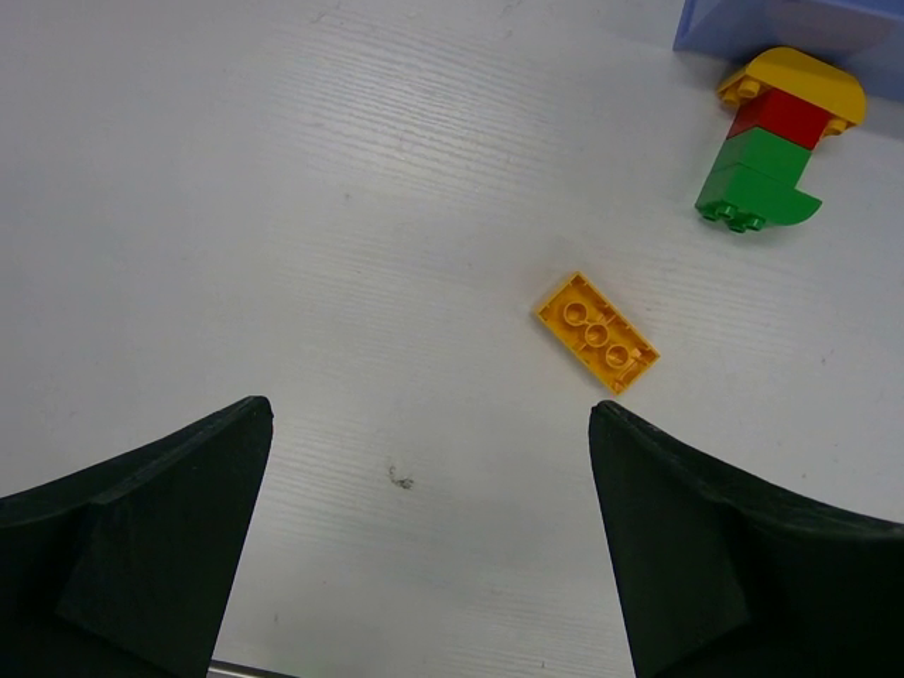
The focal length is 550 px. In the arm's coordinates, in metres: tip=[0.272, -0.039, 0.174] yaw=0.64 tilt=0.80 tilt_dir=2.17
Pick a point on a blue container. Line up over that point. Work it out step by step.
Blue container: at (852, 34)
Where the gripper would land: (427, 352)
Offset right in the image ≈ 0.188 m
Offset up in the image ≈ 0.148 m
Image right, in the arm's axes = (cos(yaw), sin(yaw)) = (cos(0.64), sin(0.64)) = (0.802, 0.597)
Image up, in the arm's axes = (-sin(yaw), cos(yaw)) = (-0.597, 0.802)
Move = offset right × image right + offset up × image up = 0.188 × (0.802, 0.597) + 0.148 × (-0.597, 0.802) = (0.062, 0.231) m
Target = tip + move = (0.272, -0.039) + (0.062, 0.231) = (0.334, 0.192) m
Distance to move = √(0.062² + 0.231²) = 0.239 m
Lined up already (within 0.02 m)? 0.239 ≥ 0.02, so no
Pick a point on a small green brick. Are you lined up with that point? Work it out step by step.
Small green brick: at (757, 149)
Where the gripper would land: (427, 352)
Offset right in the image ≈ 0.163 m
Offset up in the image ≈ 0.105 m
Image right, in the arm's axes = (cos(yaw), sin(yaw)) = (cos(0.64), sin(0.64)) = (0.802, 0.597)
Image up, in the arm's axes = (-sin(yaw), cos(yaw)) = (-0.597, 0.802)
Move = offset right × image right + offset up × image up = 0.163 × (0.802, 0.597) + 0.105 × (-0.597, 0.802) = (0.068, 0.182) m
Target = tip + move = (0.272, -0.039) + (0.068, 0.182) = (0.340, 0.143) m
Distance to move = √(0.068² + 0.182²) = 0.194 m
Lined up (within 0.02 m)? 0.194 ≥ 0.02, so no
